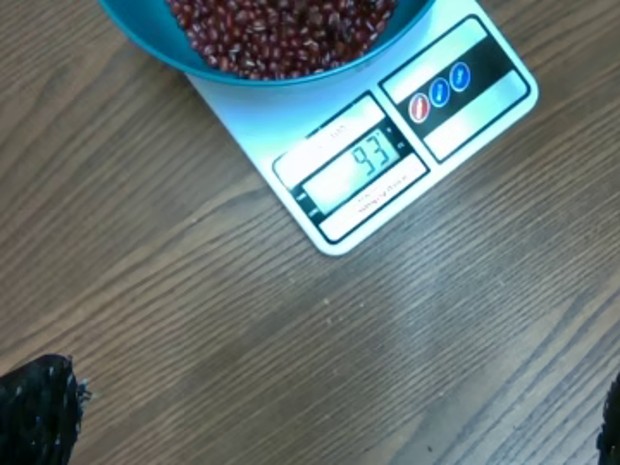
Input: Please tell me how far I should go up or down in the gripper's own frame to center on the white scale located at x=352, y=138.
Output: down 3.6cm
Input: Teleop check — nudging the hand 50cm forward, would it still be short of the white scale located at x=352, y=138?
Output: no
